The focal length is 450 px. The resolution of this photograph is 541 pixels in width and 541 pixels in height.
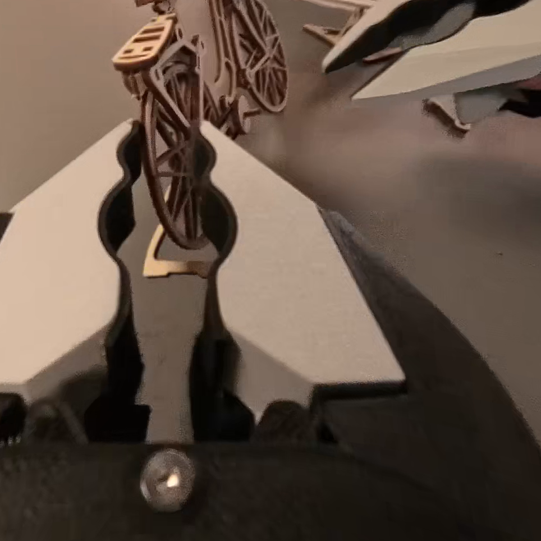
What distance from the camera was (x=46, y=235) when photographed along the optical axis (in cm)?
8.2

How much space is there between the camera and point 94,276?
0.08m

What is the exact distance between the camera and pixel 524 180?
27.8 cm

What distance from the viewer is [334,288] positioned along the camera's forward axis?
8.5 centimetres

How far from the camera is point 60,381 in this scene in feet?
0.21

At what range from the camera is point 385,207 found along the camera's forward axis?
9.45 inches

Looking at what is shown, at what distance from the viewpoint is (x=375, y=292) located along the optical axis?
86 millimetres

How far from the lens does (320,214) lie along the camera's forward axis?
0.10 meters

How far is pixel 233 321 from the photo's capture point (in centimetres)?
7.7
